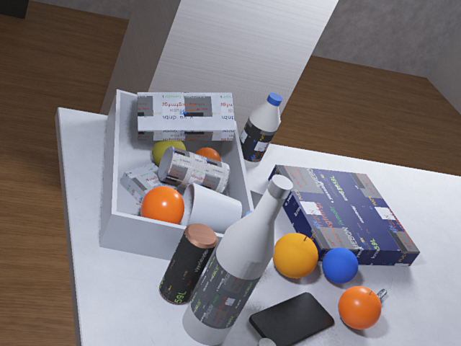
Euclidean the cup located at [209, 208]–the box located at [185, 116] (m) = 0.216
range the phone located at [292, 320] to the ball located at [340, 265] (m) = 0.155
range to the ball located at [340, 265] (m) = 1.236
